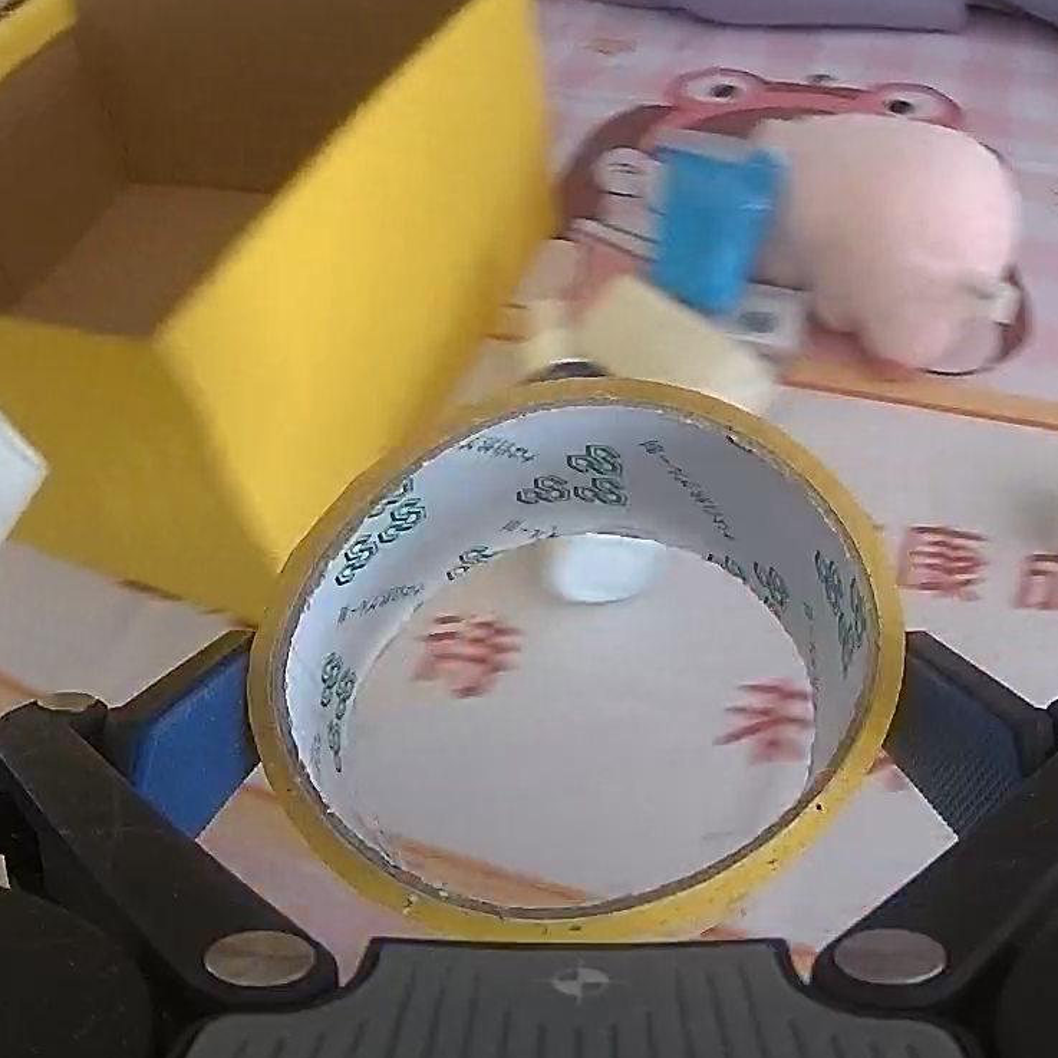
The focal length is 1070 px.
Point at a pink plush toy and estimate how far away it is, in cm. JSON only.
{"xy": [892, 216], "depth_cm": 32.5}
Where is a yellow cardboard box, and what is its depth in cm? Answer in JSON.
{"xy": [94, 236], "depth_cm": 47.8}
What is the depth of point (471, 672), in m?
0.29
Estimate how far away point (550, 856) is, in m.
0.25
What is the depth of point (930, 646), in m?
0.12
